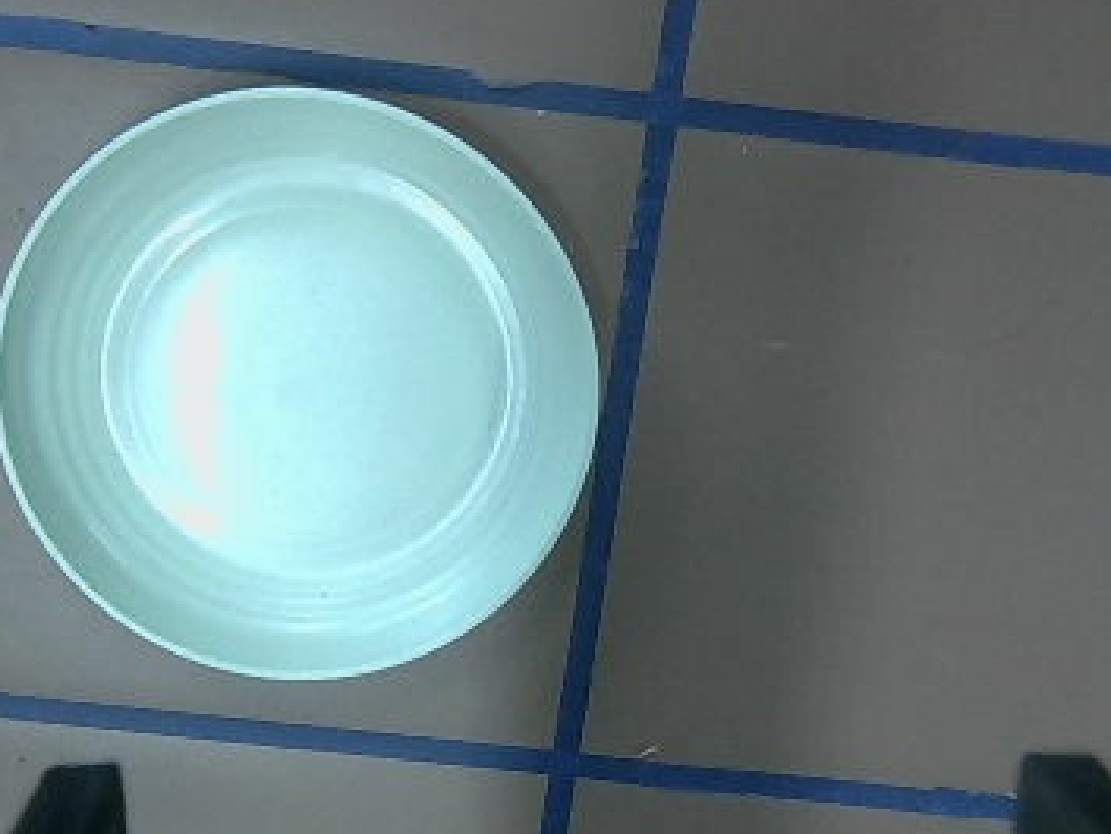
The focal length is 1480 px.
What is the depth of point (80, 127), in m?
0.48
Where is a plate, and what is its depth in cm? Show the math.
Pixel: (294, 347)
Edge pixels: (294, 89), (294, 678)
Apparent size = 678 - 89 = 589 px
True size ≈ 19.6 cm
Distance from the camera = focal length × true size / apparent size = 1480 × 19.6 / 589 = 49.2 cm
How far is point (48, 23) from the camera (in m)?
0.47
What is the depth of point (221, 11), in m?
0.47
